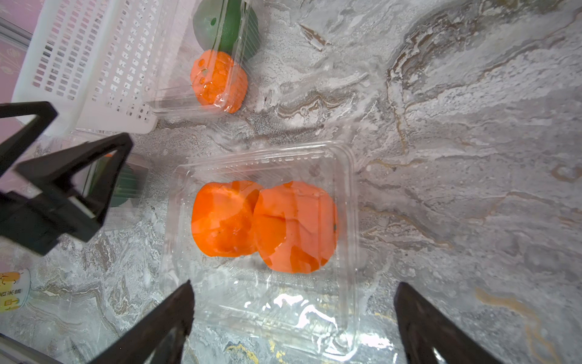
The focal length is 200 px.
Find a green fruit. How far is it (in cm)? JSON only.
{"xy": [207, 17], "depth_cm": 23.7}
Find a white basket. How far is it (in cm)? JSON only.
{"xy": [89, 59], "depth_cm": 22.9}
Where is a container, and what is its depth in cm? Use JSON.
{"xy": [300, 310], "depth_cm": 19.6}
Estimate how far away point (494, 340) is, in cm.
13.9
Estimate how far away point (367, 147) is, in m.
0.194
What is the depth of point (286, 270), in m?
0.154
